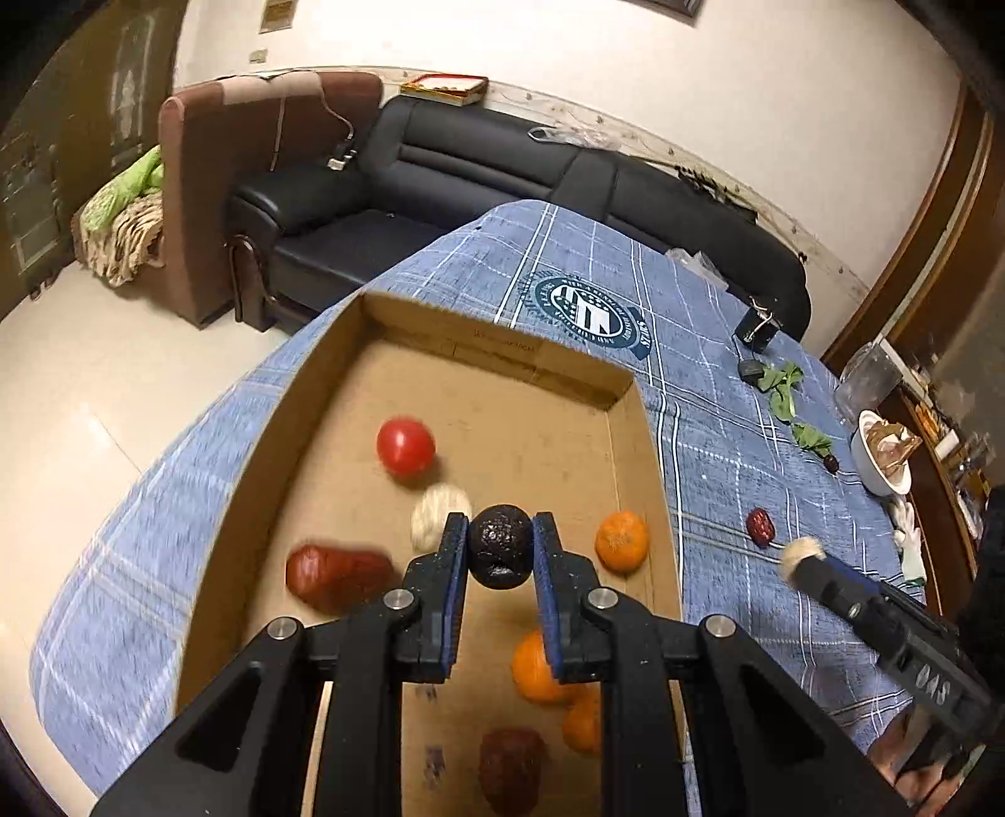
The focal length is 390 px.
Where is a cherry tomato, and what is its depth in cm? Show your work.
Pixel: (406, 446)
Endpoints: (391, 418), (418, 473)
Apparent size = √((418 − 391)² + (473 − 418)²) = 61 px
True size ≈ 3.1 cm
Distance from the camera = focal length × true size ÷ apparent size = 390 × 3.1 ÷ 61 = 19.8 cm
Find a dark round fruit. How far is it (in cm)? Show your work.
Pixel: (500, 534)
Endpoints: (500, 504), (500, 589)
Apparent size = 589 − 504 = 85 px
True size ≈ 2.8 cm
Distance from the camera = focal length × true size ÷ apparent size = 390 × 2.8 ÷ 85 = 12.8 cm
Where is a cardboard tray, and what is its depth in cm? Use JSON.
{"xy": [535, 423], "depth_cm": 25.9}
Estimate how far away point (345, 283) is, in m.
0.97
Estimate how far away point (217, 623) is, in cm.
11.0
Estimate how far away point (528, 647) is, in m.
0.14
